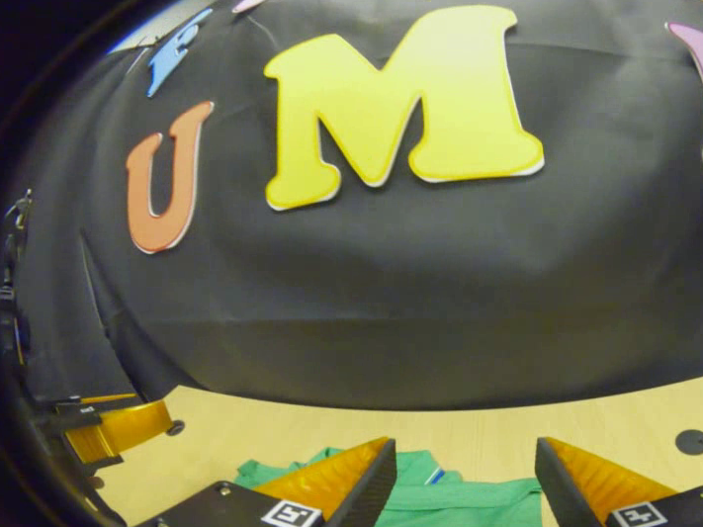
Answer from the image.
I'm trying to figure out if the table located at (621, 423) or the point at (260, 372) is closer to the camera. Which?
the table located at (621, 423)
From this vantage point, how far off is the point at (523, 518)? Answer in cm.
18.1 cm
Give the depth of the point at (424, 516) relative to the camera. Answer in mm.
228 mm
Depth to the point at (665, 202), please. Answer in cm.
22.6 cm
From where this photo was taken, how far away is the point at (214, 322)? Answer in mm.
513 mm
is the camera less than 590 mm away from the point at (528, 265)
yes
